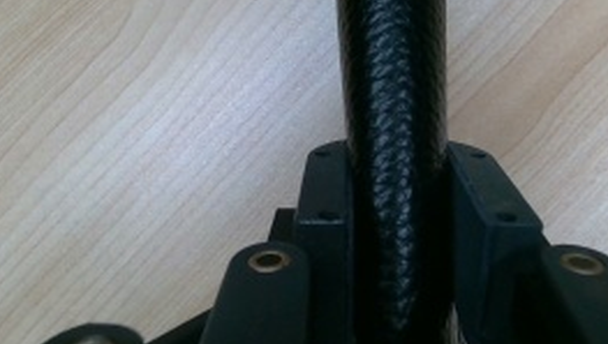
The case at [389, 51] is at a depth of 0.092 m.
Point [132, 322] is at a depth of 0.190 m.
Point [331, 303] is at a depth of 0.081 m.
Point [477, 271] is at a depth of 0.078 m.
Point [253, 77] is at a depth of 0.188 m.
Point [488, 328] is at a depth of 0.078 m.
